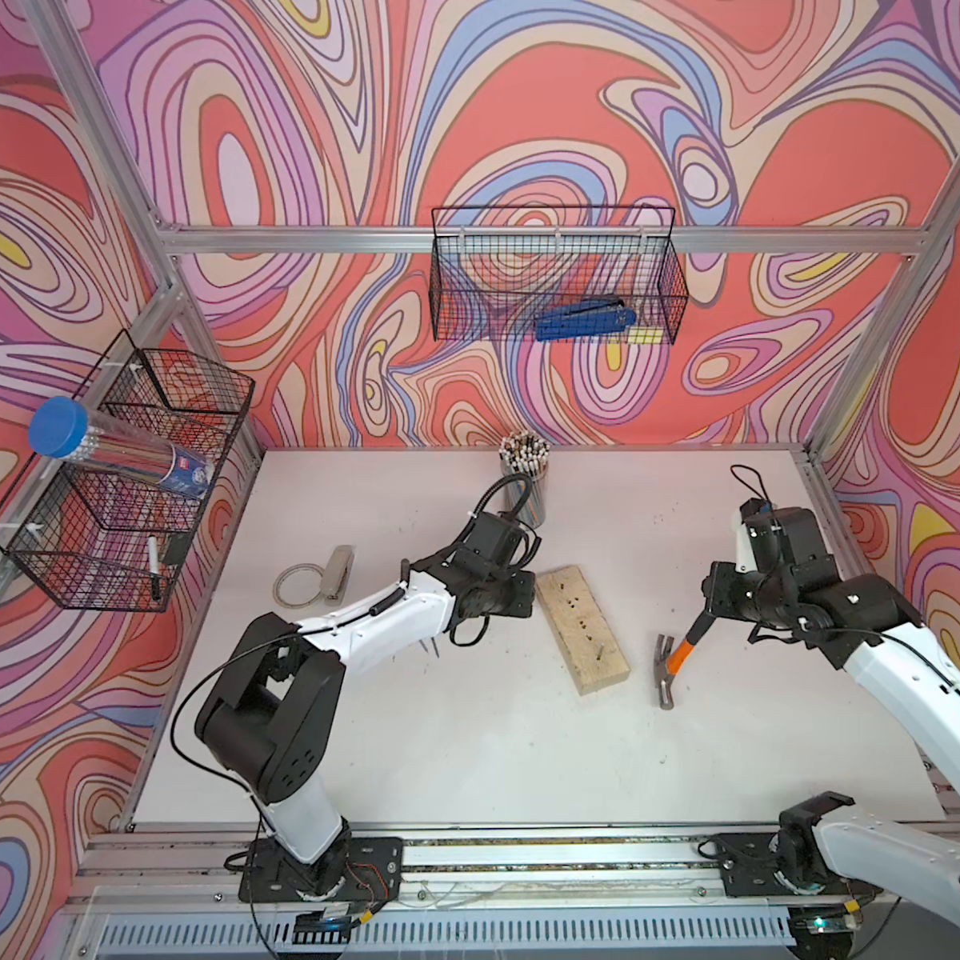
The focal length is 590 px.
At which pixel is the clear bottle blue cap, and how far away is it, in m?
(62, 426), 0.630 m
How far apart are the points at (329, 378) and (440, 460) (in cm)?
27.8
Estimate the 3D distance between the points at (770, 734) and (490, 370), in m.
0.794
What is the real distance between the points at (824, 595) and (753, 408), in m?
0.759
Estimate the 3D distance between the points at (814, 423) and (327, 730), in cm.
114.2
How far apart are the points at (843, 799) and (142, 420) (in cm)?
97.5
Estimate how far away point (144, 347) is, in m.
0.836
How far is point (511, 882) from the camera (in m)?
0.741
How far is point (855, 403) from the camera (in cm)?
114.2
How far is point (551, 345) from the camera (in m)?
1.095
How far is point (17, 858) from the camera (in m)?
0.664
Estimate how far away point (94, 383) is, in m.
0.783
